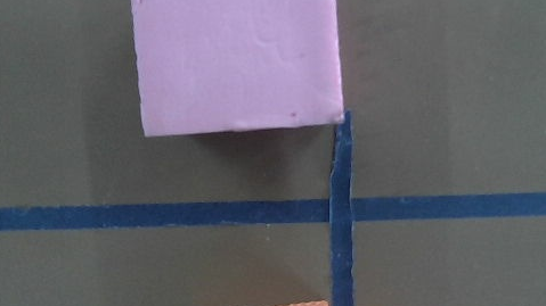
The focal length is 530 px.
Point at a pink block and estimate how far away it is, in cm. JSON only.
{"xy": [234, 7], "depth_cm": 15.6}
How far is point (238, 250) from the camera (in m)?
0.218
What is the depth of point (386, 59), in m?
0.217
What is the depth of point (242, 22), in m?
0.156
